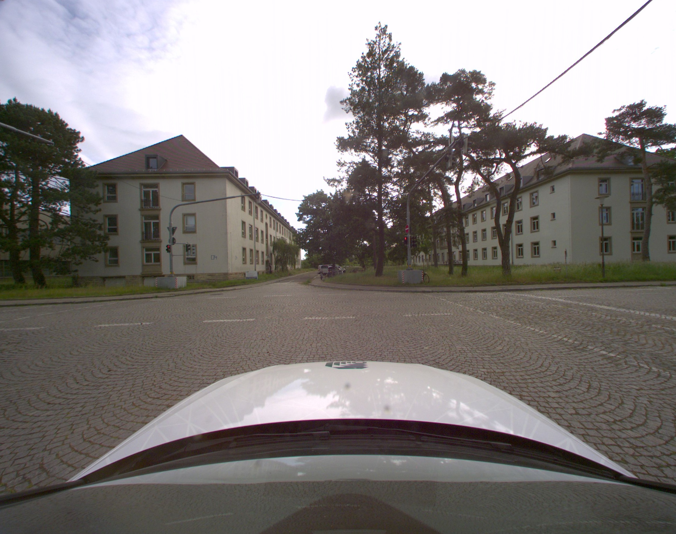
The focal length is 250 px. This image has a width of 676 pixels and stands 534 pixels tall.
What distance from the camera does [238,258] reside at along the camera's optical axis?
103 feet

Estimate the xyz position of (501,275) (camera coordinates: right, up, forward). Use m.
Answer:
(11.02, -0.66, 17.52)

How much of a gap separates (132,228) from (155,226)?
2.89 m

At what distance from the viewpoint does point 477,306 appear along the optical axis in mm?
8830

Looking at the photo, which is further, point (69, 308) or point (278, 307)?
point (69, 308)

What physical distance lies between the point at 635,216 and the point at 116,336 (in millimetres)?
47744

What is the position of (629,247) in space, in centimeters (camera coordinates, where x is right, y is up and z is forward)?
(3408, 211, 3004)

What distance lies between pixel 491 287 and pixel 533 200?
29.5 m

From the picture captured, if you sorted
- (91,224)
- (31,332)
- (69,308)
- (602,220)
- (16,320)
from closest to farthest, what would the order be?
(31,332) → (16,320) → (69,308) → (91,224) → (602,220)

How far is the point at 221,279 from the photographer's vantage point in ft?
92.2

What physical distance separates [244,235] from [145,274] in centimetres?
1163

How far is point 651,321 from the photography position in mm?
6237

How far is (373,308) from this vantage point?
8.90 meters

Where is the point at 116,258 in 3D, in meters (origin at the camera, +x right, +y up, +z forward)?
(-24.92, 0.74, 27.84)

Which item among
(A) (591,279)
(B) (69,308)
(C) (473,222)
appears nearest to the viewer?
(B) (69,308)

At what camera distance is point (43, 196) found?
21.4 m

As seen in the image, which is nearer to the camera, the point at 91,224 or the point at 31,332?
the point at 31,332

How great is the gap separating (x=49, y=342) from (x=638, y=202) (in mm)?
49272

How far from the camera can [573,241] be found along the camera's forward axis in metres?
29.8

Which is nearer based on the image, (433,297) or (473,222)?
(433,297)

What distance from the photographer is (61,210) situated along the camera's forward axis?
89.8 feet

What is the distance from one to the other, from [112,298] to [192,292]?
13.9 ft

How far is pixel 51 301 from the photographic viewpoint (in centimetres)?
1416
